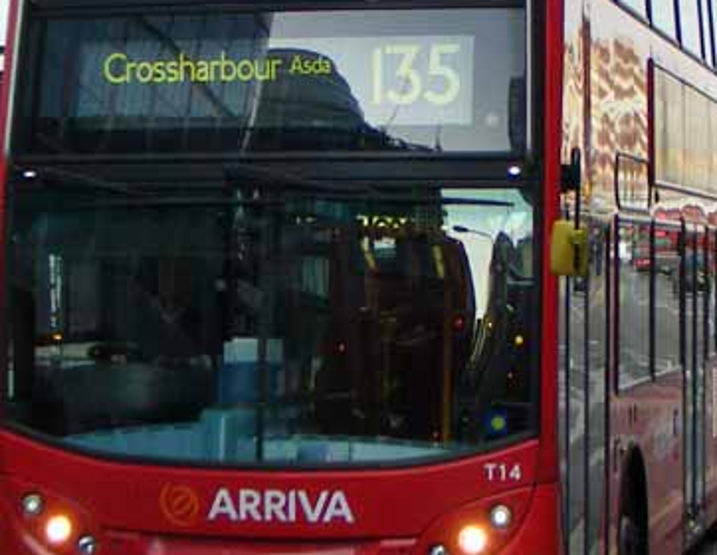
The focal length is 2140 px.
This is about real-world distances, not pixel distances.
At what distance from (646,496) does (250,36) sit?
3773mm

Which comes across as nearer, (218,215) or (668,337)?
(218,215)

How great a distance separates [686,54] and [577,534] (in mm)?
4810

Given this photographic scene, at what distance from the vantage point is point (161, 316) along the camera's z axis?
29.5ft

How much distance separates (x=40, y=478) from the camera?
9052 mm

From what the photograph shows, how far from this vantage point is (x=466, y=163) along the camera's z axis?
8.79 metres

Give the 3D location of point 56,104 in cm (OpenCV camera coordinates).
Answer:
(-129, -74, 915)

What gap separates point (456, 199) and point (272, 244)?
2.61ft

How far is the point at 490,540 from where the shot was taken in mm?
8642

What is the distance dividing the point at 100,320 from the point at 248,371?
693 millimetres

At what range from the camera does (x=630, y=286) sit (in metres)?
10.9

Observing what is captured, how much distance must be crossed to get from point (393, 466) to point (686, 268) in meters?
4.89

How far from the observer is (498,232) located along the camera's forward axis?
28.9ft

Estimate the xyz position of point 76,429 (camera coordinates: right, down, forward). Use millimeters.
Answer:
(-1185, 635, 9019)

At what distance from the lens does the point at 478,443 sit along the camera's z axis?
871cm

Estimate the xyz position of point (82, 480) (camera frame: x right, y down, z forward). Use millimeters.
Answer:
(-1151, 845, 8957)

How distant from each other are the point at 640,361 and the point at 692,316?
236 centimetres

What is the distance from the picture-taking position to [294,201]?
29.3ft

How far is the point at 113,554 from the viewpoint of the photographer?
29.3 feet

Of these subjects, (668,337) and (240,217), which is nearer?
(240,217)

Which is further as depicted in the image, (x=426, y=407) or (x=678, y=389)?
(x=678, y=389)
